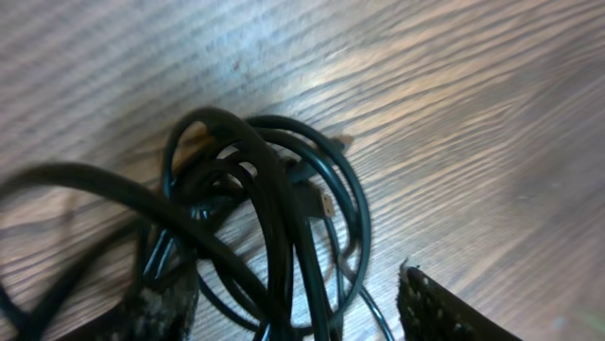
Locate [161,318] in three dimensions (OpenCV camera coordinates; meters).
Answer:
(-0.033, 0.035, 0.072)

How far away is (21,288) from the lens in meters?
0.149

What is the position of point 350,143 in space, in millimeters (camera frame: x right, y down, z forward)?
(26, -16, 173)

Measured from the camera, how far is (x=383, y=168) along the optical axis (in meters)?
0.181

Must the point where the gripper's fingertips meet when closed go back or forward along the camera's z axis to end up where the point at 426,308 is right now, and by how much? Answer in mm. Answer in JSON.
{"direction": "back", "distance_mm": 20}

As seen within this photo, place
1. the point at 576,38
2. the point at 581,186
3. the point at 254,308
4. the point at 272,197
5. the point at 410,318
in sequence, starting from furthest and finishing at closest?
the point at 581,186
the point at 576,38
the point at 254,308
the point at 272,197
the point at 410,318

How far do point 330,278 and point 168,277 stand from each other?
0.126 meters

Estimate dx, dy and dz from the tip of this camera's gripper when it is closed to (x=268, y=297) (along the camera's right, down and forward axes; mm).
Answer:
(-11, 11, 14)

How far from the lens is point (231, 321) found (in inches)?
7.03

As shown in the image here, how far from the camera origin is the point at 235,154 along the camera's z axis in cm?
14.4

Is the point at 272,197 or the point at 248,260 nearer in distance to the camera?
the point at 272,197

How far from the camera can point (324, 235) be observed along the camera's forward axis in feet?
0.593

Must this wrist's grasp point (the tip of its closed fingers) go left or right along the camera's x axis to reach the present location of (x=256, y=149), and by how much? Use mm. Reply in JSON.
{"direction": "left", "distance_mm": 18}

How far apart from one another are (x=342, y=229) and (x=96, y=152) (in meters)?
0.135

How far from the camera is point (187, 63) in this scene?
146mm

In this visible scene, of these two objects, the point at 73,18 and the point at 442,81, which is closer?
the point at 73,18

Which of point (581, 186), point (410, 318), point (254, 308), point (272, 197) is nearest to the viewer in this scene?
point (410, 318)

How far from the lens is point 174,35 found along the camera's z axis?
0.467 ft

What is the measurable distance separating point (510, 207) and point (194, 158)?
0.208 m

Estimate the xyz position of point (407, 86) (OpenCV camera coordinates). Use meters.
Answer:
(0.059, -0.048, 0.174)

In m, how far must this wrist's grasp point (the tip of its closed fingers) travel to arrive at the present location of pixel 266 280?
0.090

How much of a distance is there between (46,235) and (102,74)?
0.082 m

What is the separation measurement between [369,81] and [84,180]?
150 mm

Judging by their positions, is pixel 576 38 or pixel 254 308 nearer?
pixel 254 308

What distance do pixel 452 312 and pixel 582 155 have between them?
0.228 metres

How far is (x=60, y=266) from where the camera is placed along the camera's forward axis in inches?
5.95

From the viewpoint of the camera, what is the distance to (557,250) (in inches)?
8.99
